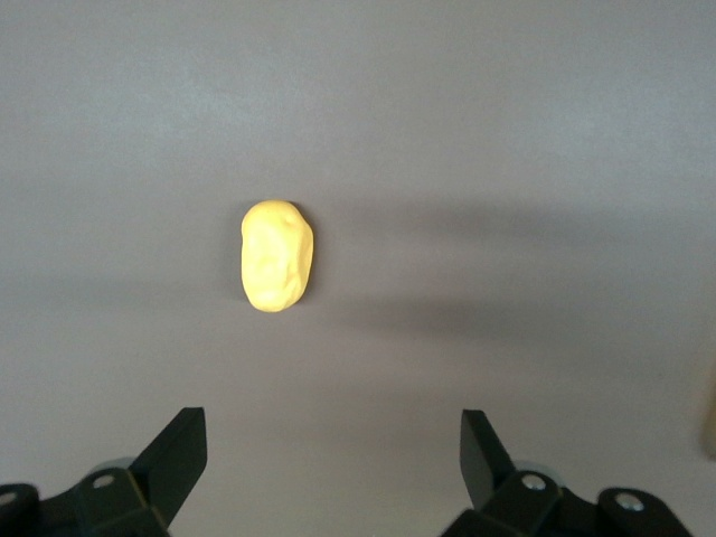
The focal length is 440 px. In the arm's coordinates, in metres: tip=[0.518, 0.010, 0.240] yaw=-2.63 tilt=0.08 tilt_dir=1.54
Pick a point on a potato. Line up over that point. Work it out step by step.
Potato: pixel (275, 257)
Going straight down, the gripper lands at: (361, 300)
Gap right in the picture: about -0.063 m
Gap up in the picture: about 0.047 m
Picture right, in the arm's axes = (cos(yaw), sin(yaw)) = (cos(-2.63), sin(-2.63)) = (-0.872, -0.490)
Picture up, in the arm's axes = (-sin(yaw), cos(yaw)) = (0.490, -0.872)
Move = gap right * picture right + gap up * picture up = -0.063 * (-0.872, -0.490) + 0.047 * (0.490, -0.872) = (0.078, -0.010) m
Target = tip + move = (0.518, 0.010) + (0.078, -0.010) = (0.596, 0.000) m
Distance to move = sqrt(0.078^2 + (-0.010)^2) = 0.079 m
Lined up already (within 0.02 m)? 0.079 >= 0.02, so no
